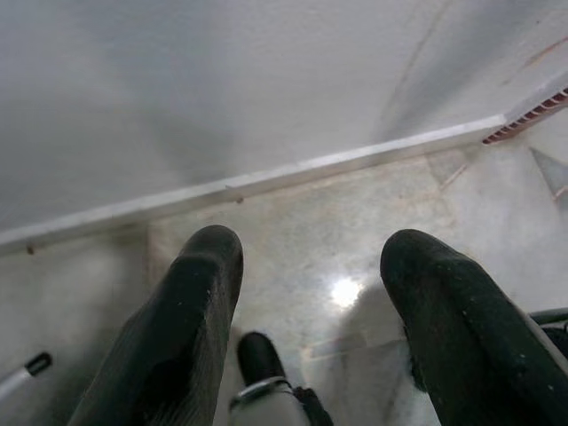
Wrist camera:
The camera is separated from the white skirting board at (266, 183) by 625 mm.
Ranking the surface at (256, 138) and the surface at (7, 166) by depth, the farther comes out as the surface at (256, 138).
The distance from the camera to the surface at (69, 37) is 221 mm.
The direct distance between the white skirting board at (266, 183) and the surface at (319, 316) works out to 267 mm.
In this image, the depth of the surface at (319, 316) is roughly 670 mm.
The range from the camera to the surface at (378, 228) is 708 mm.
Along the camera's viewing axis, the surface at (270, 199) is 693 mm out.
